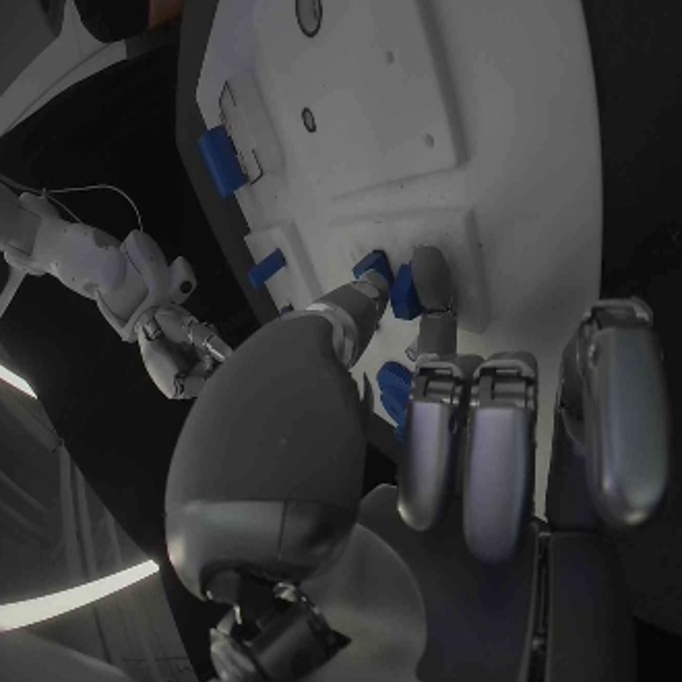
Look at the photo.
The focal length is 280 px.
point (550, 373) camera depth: 11.3 centimetres
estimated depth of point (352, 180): 14.7 centimetres
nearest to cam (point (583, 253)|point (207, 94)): Point (583, 253)
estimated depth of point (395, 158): 11.5 centimetres
